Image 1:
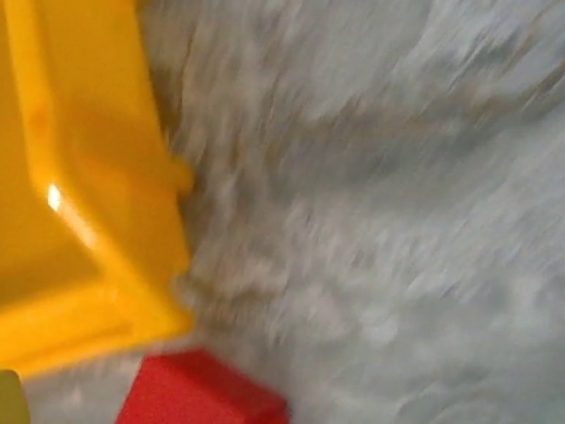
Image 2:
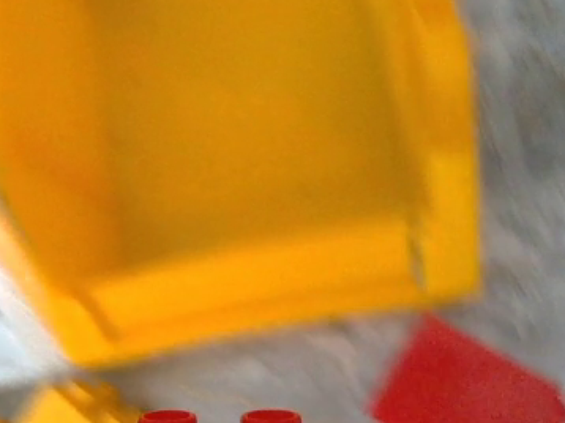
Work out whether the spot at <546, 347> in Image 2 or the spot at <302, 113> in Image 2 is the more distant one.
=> The spot at <302, 113> in Image 2, it's more distant.
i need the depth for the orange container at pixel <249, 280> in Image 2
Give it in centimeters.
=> It's 16.6 centimetres away.
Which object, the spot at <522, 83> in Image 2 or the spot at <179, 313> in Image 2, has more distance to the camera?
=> The spot at <522, 83> in Image 2 sits farther back.
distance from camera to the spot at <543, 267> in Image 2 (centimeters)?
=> Maybe 19.5 centimetres.
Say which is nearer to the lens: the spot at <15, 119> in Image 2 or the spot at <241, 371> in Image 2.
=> Should be the spot at <15, 119> in Image 2.
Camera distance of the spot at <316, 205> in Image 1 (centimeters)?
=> Maybe 19.7 centimetres.
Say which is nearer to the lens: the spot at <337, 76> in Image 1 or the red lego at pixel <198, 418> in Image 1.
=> I'd say the red lego at pixel <198, 418> in Image 1.
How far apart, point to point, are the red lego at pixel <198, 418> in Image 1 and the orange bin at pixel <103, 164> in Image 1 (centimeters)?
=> roughly 8.1 centimetres
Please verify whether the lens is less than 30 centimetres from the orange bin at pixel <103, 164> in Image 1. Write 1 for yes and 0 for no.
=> 1
